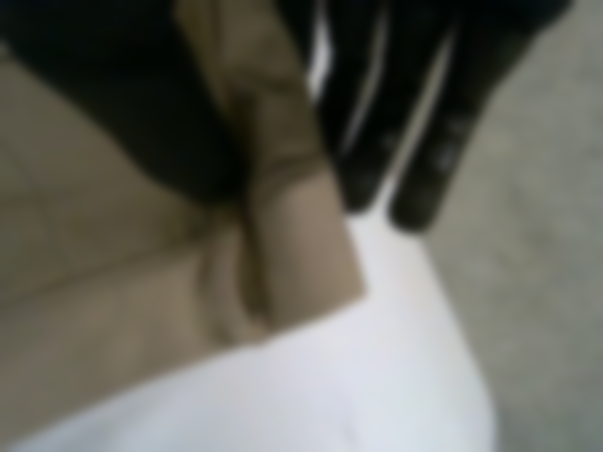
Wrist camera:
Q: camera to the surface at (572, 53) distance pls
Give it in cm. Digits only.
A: 47.8
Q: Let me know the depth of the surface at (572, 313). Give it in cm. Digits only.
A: 53.5
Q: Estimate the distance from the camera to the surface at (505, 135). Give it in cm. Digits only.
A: 53.4
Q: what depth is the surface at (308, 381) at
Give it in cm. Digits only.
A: 27.7
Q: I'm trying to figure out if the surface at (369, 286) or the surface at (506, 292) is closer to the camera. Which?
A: surface at (369, 286)
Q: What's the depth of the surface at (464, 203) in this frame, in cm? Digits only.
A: 58.2
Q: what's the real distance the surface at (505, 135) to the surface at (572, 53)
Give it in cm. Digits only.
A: 12.3
